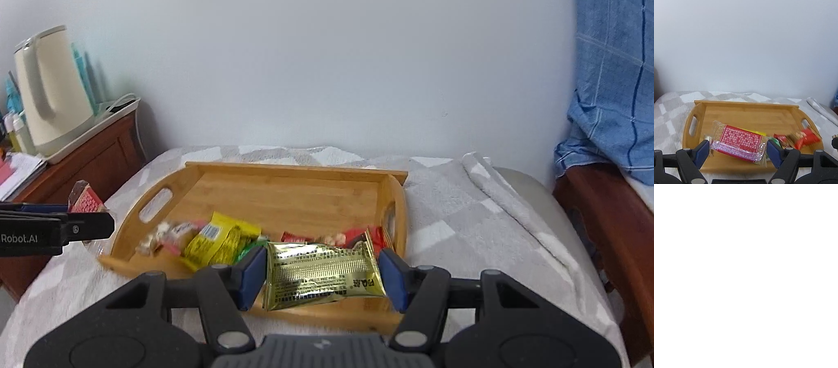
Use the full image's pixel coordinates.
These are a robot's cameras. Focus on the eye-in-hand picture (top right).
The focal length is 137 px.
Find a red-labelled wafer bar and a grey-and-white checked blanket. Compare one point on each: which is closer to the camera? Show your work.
Red-labelled wafer bar: at (739, 144), depth ≈ 15.1 cm
Grey-and-white checked blanket: at (654, 122), depth ≈ 39.2 cm
Depths: 15.1 < 39.2
Answer: red-labelled wafer bar
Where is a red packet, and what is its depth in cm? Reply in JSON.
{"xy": [806, 140], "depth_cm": 31.9}
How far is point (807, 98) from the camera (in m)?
0.60
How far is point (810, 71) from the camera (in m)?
0.58
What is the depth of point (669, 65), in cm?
52.9
